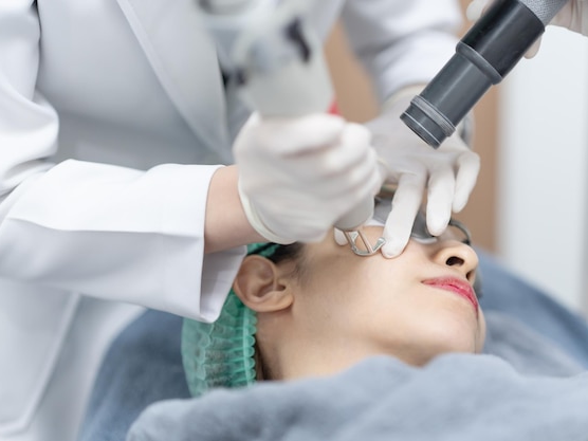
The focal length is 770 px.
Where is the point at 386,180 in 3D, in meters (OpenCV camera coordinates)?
(0.13, -0.05, 1.05)

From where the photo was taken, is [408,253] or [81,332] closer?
[408,253]

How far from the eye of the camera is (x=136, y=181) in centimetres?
90

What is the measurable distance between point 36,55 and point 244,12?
1.62ft

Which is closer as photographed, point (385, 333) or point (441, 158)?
point (385, 333)

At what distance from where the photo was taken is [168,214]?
0.87 meters

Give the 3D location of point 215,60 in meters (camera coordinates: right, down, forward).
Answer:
(-0.11, -0.21, 1.04)

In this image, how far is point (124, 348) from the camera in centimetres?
117

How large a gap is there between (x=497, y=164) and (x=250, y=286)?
3.47 ft

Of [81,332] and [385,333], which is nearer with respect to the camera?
[385,333]

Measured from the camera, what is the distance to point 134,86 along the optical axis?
104 centimetres

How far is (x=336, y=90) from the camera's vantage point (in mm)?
1834

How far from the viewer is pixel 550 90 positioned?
166cm

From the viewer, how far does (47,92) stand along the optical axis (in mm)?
1035

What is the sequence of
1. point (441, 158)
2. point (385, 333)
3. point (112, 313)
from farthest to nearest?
1. point (112, 313)
2. point (441, 158)
3. point (385, 333)

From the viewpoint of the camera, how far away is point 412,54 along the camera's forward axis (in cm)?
130

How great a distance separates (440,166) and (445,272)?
0.18 m

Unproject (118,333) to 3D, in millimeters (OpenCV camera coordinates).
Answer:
(-276, 179, 1220)

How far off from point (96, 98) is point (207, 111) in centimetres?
16

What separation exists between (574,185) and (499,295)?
469 mm

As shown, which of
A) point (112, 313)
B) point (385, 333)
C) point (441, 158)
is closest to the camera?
point (385, 333)

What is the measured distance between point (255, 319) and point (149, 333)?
251mm

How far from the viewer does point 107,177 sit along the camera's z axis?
929mm
